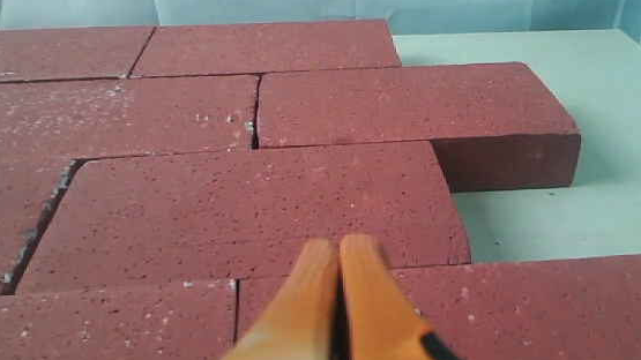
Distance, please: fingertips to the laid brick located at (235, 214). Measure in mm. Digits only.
230
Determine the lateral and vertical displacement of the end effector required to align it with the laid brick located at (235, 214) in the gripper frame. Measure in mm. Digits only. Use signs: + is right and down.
[-62, 94]
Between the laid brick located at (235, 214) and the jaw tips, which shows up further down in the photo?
the jaw tips
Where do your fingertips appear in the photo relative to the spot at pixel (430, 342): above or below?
above
